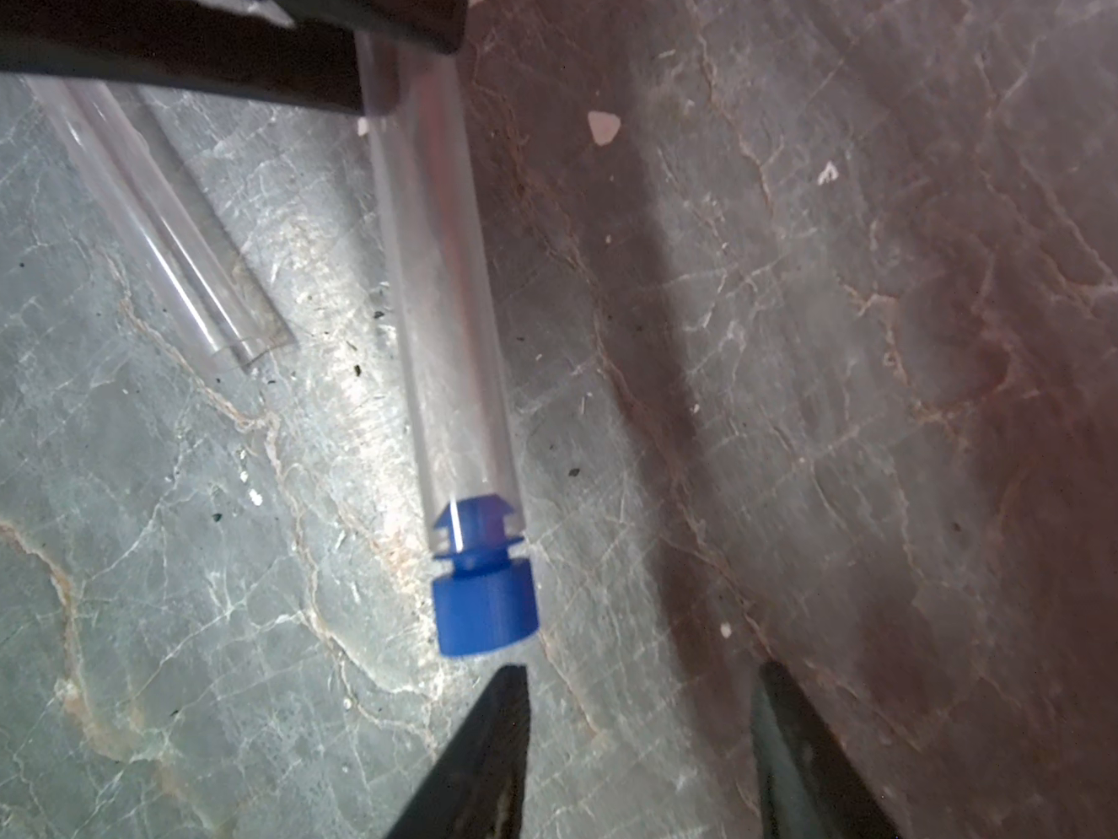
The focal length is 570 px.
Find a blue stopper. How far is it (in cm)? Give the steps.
Location: (486, 615)
Edges: (434, 581), (530, 567)
Size in pixels = sqrt((530 - 434)^2 + (581 - 567)^2) = 97 px
True size: about 1.5 cm
Depth = focal length * true size / size in pixels = 570 * 1.5 / 97 = 8.8 cm
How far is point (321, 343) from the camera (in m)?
0.150
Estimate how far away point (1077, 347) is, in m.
0.146
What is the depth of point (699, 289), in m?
0.148
